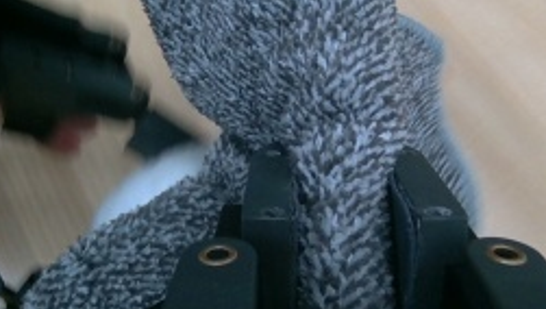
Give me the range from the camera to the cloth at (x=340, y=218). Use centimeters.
approximately 8.2 cm
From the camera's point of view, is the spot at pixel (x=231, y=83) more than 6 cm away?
yes
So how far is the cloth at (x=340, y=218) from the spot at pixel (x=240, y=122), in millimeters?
approximately 33 mm
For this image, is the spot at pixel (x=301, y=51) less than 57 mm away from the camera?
no
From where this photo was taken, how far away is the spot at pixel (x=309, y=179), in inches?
approximately 3.4 in
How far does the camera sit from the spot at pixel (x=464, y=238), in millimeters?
approximately 73 mm
